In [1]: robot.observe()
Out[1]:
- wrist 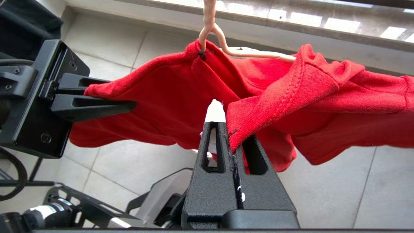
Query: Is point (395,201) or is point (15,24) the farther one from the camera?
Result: Point (395,201) lies farther out.
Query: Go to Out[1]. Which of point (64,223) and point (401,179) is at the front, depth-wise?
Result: Should be point (64,223).
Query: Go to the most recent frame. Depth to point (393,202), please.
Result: Around 66.3cm.
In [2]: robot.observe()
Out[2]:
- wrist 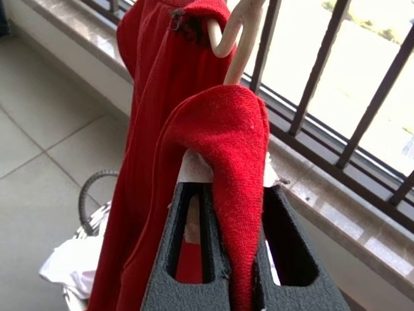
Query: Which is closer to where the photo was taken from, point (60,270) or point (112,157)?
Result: The nearer one is point (60,270).
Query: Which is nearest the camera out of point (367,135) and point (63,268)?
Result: point (63,268)
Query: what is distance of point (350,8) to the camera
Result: Its depth is about 77.7cm.
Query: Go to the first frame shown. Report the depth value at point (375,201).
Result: Close to 67.9cm.
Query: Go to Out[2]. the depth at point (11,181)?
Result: I'd say 123.8cm.
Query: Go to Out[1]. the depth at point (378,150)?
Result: Looks like 70.7cm.
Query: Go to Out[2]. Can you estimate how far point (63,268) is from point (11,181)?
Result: Straight line: 65.2cm.
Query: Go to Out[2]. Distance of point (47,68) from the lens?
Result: Roughly 157.5cm from the viewpoint.
